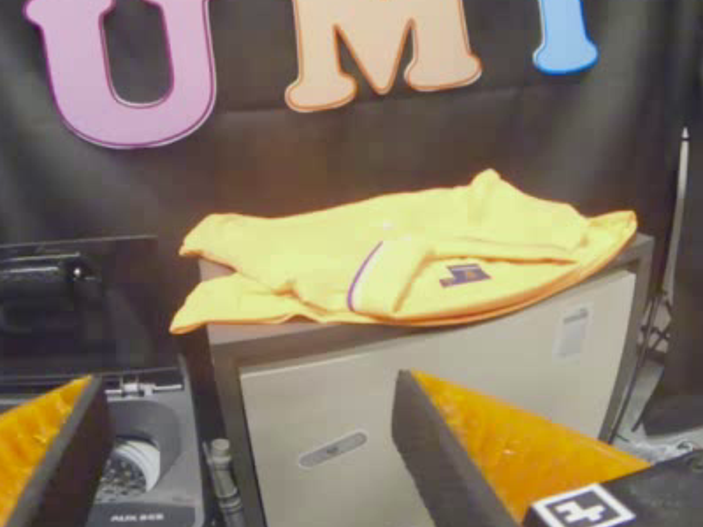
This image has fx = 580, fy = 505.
Prompt: depth of point (x=308, y=115)
A: 1.42 m B: 2.43 m C: 0.84 m
Response: C

Prompt: Point (x=159, y=483) closer than point (x=215, y=16)?
A: Yes B: No
Response: A

Prompt: Of the two, point (x=220, y=132) and point (x=607, y=389), which one is farther back?
A: point (x=607, y=389) B: point (x=220, y=132)
Response: B

Prompt: From where this photo was taken, how far away is point (x=426, y=266)?
A: 0.45 m B: 0.77 m C: 0.26 m
Response: A

Prompt: Quick one: depth of point (x=92, y=164)?
A: 0.81 m B: 1.49 m
Response: A

